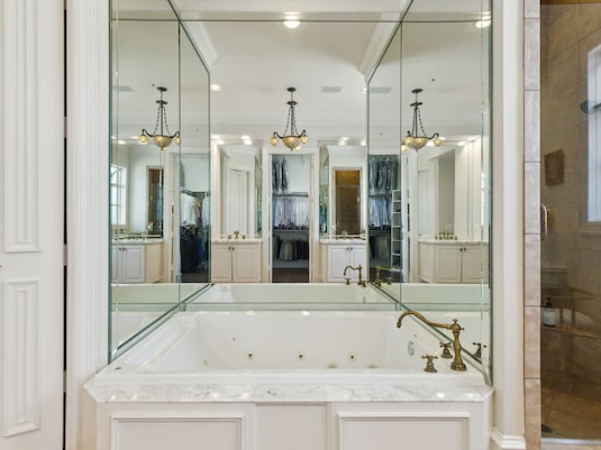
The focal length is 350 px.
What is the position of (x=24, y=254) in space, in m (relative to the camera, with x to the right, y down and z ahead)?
(-1.06, 0.11, 1.32)

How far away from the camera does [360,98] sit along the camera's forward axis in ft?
9.34

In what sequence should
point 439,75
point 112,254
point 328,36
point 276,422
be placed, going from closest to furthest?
point 276,422 < point 112,254 < point 439,75 < point 328,36

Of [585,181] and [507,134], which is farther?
[585,181]

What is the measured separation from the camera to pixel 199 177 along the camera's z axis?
2.55 metres

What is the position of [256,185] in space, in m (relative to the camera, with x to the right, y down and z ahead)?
(-0.34, -0.31, 2.74)

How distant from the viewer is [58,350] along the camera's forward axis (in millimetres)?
1360

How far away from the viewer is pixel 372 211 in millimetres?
2738

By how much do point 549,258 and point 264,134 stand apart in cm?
208

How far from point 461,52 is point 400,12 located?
89 cm

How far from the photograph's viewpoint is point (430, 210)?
2067 millimetres

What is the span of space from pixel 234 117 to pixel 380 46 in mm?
1251

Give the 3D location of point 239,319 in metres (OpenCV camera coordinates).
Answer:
(-0.37, 0.58, 2.16)

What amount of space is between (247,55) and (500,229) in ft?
7.69

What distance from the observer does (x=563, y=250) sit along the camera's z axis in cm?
199

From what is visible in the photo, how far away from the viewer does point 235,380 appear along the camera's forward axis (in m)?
1.33

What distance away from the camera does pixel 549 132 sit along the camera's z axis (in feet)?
6.27

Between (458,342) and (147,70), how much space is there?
2024mm

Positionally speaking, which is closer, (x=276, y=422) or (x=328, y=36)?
(x=276, y=422)

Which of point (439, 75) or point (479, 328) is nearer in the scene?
point (479, 328)

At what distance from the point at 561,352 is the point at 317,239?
5.35 feet

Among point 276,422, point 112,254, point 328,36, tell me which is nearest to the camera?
point 276,422

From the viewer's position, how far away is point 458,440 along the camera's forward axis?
4.17 feet
